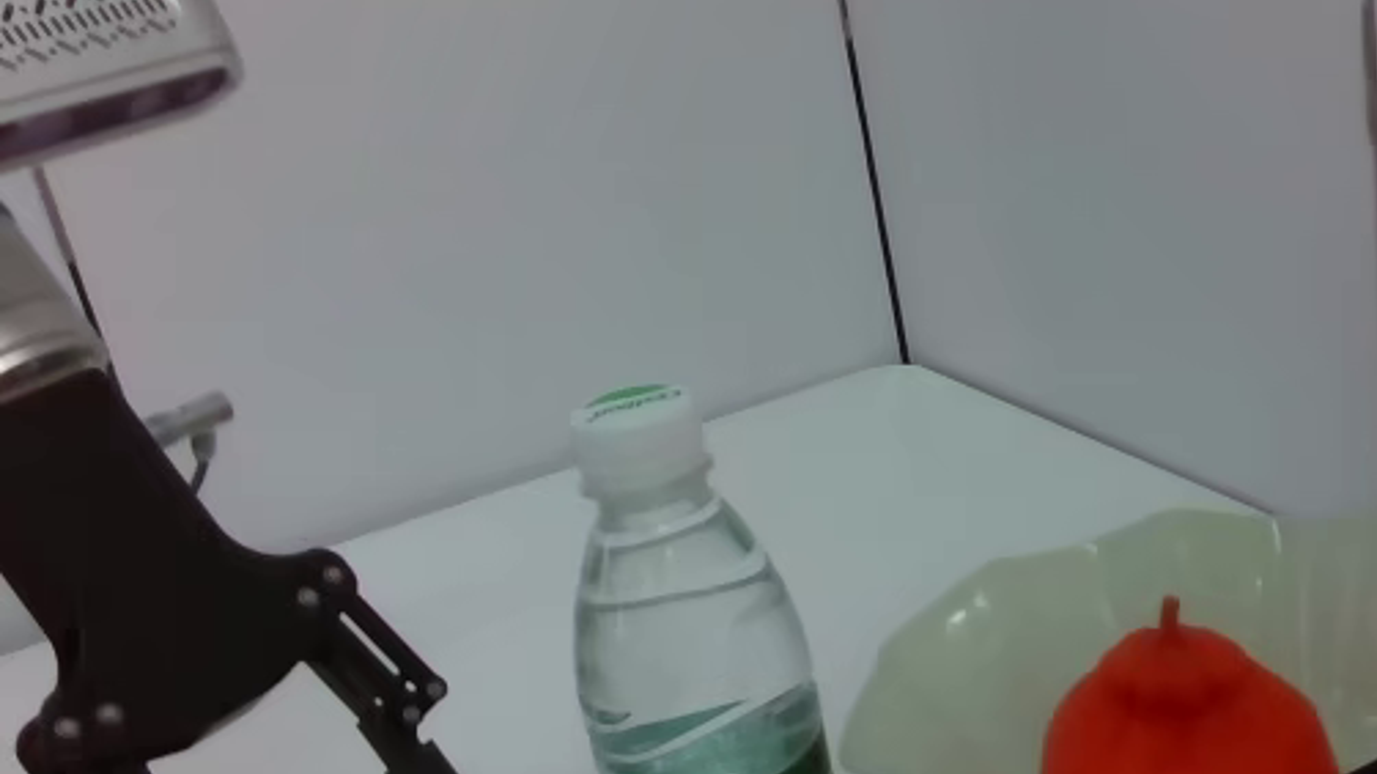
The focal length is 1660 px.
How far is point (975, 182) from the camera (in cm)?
83.5
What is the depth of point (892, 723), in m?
0.50
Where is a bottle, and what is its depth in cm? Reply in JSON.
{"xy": [698, 693], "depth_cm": 40.9}
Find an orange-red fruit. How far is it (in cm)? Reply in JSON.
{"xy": [1180, 742], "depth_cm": 45.3}
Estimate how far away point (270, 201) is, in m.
0.80
